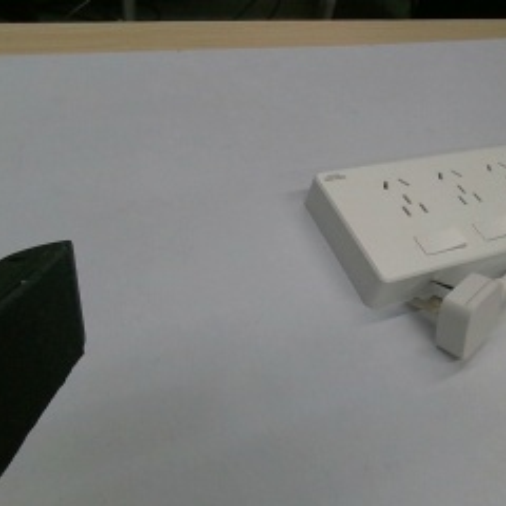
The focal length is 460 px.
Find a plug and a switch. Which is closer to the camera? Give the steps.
Plug: pixel (473, 302), depth ≈ 22.3 cm
Switch: pixel (441, 241), depth ≈ 25.8 cm
Compare the depths: 22.3 < 25.8
Answer: plug
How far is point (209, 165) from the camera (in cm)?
31.1
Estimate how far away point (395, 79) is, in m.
0.427
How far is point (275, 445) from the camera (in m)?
0.202
